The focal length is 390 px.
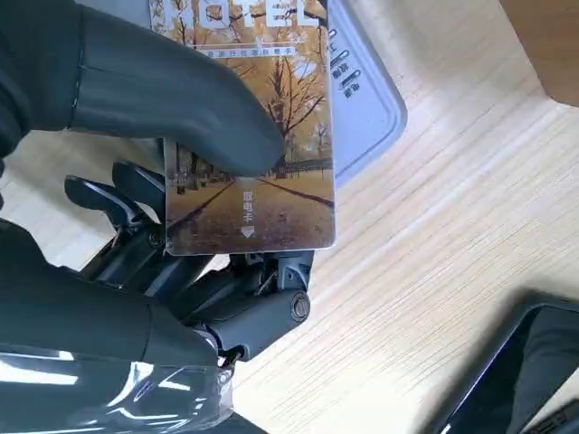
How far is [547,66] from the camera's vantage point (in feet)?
0.574

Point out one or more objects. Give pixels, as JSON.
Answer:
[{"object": "hotel key card", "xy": [287, 201]}]

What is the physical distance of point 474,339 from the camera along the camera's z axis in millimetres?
261

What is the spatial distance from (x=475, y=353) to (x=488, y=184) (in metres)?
0.126

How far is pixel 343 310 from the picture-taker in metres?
0.225

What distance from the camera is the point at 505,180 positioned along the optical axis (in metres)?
0.209

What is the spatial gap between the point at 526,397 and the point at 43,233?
32.4 cm

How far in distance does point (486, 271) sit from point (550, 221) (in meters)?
0.045

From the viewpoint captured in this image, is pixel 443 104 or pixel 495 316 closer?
pixel 443 104

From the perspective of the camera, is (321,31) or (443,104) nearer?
(321,31)

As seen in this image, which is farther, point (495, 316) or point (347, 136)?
point (495, 316)

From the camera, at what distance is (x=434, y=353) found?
25.8 centimetres

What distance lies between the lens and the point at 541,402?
0.286 metres

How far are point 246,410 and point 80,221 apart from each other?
0.503 ft

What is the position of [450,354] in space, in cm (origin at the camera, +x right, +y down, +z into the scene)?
(10.7, 9.2, 26.3)

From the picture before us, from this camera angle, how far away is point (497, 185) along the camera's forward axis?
0.687ft

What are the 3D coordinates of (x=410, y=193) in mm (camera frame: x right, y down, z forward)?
(61, -12, 200)

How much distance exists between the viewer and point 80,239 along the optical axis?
17.7 cm
